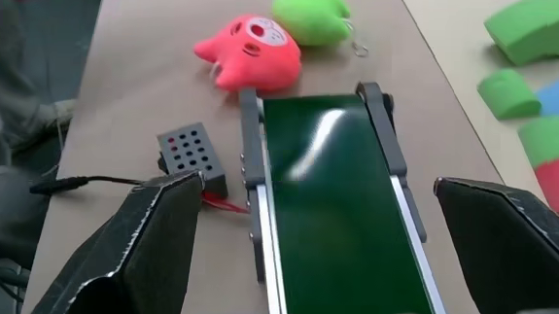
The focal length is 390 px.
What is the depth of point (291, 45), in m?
0.372
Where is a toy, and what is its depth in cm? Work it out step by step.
Pixel: (254, 53)
Edge pixels: (216, 82), (288, 35)
Apparent size = √((288 - 216)² + (82 - 35)²) = 86 px
Actual size ≈ 8.4 cm
Distance = focal length × actual size / apparent size = 390 × 8.4 / 86 = 38.1 cm
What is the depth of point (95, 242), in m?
0.063
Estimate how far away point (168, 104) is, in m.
0.373
